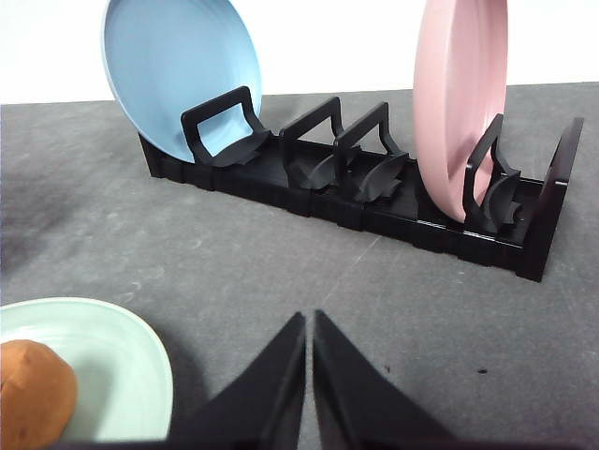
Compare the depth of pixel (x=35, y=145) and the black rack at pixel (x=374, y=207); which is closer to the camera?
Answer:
the black rack at pixel (x=374, y=207)
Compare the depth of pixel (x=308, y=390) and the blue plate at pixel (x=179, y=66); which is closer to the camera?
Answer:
pixel (x=308, y=390)
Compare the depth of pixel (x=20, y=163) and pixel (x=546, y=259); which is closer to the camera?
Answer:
pixel (x=546, y=259)
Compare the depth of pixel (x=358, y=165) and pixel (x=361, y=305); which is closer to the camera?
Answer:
pixel (x=361, y=305)
